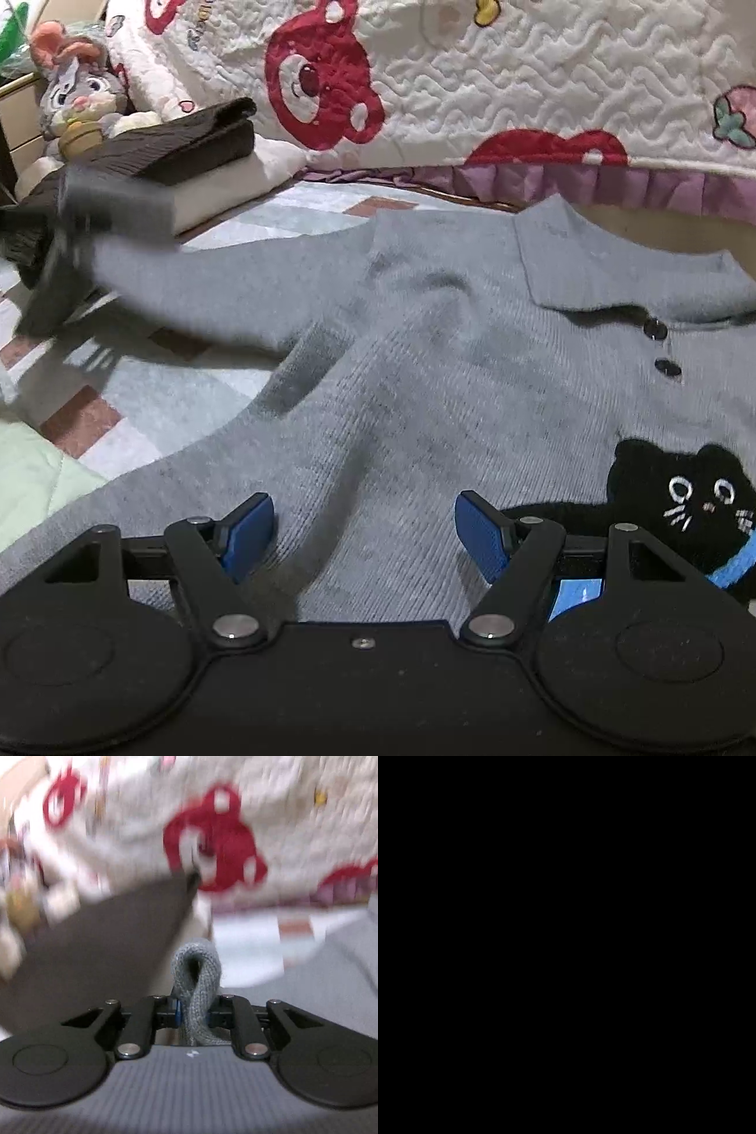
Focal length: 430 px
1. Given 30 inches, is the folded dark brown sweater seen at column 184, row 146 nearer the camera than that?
Yep.
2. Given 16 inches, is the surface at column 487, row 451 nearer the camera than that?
Yep.
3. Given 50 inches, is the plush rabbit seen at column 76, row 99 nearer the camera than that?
Yep.
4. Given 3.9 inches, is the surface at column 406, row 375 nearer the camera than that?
Nope.
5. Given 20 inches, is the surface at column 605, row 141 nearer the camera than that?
Yep.
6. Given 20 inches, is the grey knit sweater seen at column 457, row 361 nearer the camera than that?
Yep.
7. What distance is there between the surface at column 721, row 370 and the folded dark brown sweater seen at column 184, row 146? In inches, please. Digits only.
21.9
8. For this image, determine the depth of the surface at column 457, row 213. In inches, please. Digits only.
15.4
